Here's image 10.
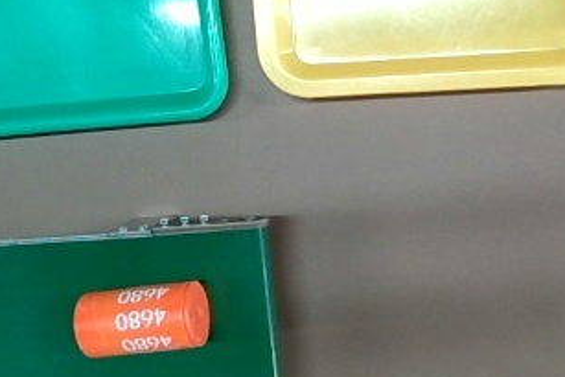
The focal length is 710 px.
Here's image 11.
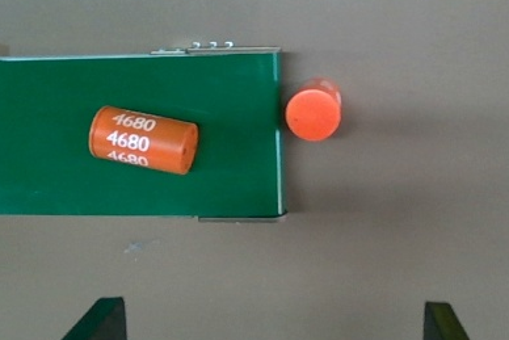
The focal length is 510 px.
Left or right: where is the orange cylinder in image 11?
left
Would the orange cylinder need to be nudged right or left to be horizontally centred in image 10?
right
